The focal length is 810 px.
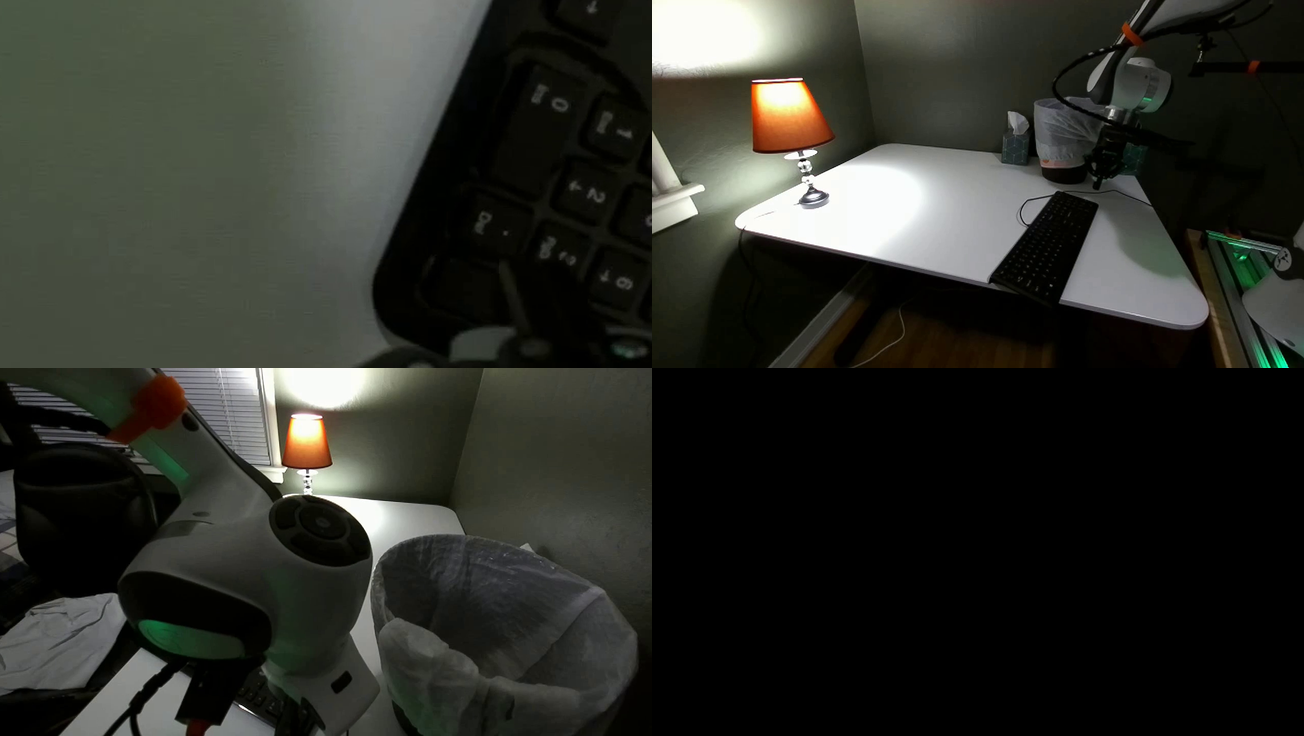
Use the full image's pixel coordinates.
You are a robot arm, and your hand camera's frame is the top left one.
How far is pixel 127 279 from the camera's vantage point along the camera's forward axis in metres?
0.226

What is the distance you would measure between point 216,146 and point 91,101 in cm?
3.4

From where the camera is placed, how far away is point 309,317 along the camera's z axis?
234 millimetres

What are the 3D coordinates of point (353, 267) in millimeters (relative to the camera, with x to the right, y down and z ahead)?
(8, 24, 234)

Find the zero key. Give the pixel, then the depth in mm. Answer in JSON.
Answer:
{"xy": [534, 135], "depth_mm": 218}

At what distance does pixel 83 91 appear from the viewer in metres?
0.220

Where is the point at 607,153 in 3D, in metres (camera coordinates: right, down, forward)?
(0.077, -0.008, 0.220)

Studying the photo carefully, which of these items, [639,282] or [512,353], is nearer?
[512,353]

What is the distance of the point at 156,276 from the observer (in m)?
0.227

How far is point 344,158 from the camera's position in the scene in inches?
9.03

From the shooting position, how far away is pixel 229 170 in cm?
22.6

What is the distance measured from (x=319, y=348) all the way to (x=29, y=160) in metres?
0.094

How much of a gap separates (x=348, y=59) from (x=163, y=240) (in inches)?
2.80

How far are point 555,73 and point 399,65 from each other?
0.139ft

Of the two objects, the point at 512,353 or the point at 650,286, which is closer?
the point at 512,353

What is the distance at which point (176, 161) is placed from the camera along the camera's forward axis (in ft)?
0.735

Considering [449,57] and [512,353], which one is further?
[449,57]

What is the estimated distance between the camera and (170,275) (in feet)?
0.746
